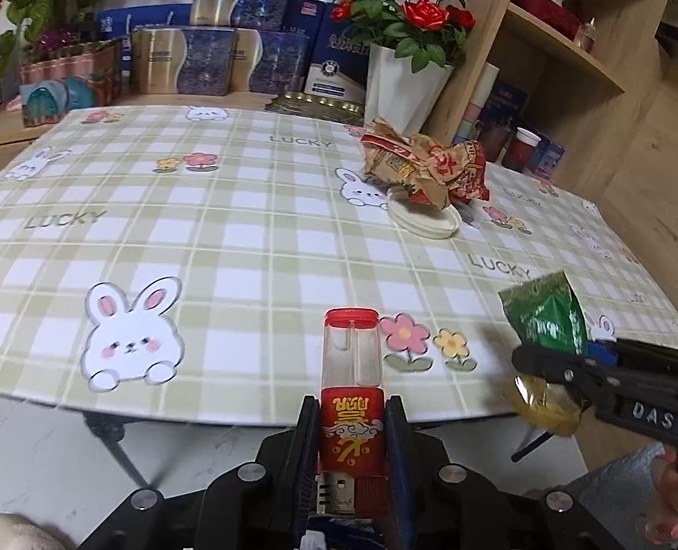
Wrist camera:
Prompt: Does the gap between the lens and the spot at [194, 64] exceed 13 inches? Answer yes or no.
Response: yes

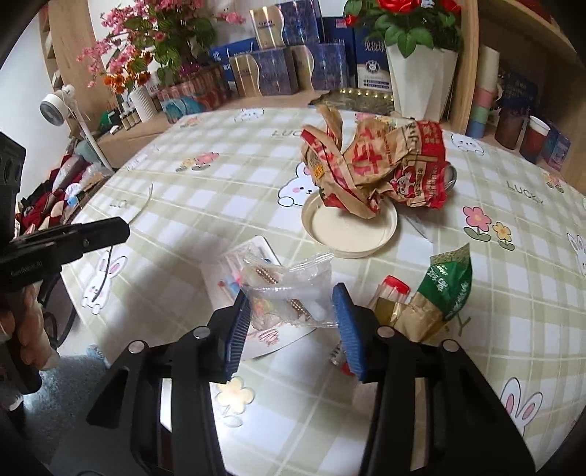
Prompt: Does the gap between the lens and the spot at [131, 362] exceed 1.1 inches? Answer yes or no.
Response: yes

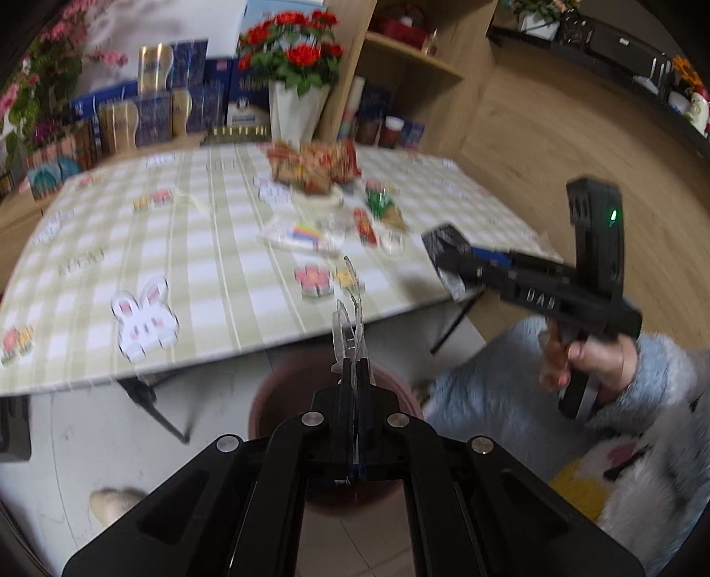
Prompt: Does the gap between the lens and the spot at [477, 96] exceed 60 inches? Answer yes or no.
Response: no

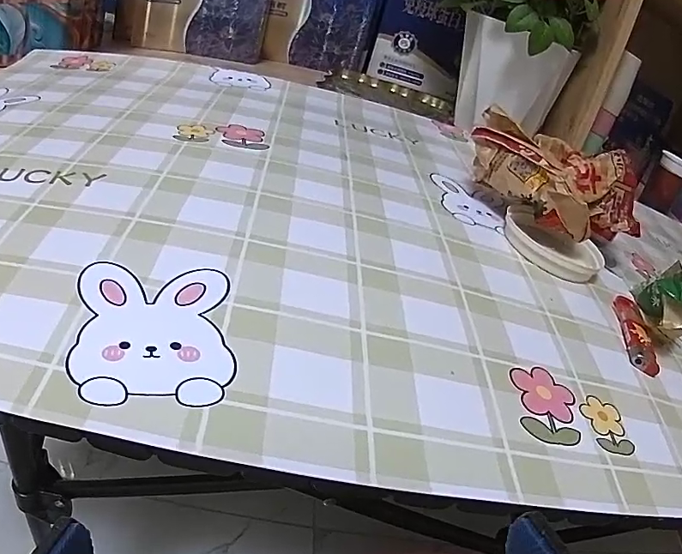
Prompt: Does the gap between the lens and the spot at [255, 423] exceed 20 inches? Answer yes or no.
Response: no

